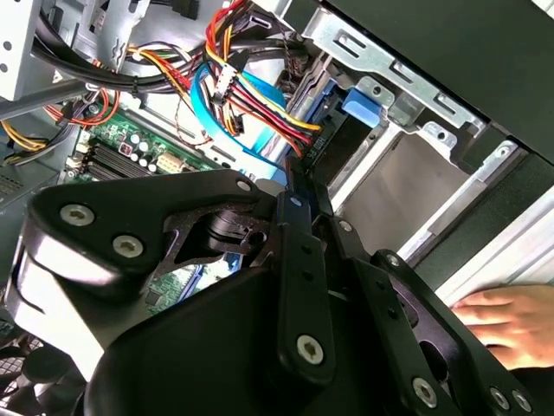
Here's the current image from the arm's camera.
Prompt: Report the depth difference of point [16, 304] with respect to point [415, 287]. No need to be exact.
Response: Around -3 centimetres

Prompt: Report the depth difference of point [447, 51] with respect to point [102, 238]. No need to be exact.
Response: Around 5 centimetres

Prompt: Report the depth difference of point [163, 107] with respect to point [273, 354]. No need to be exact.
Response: Around 24 centimetres

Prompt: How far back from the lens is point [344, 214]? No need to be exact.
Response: Around 33 centimetres

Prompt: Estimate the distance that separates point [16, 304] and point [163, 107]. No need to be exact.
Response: Around 26 centimetres

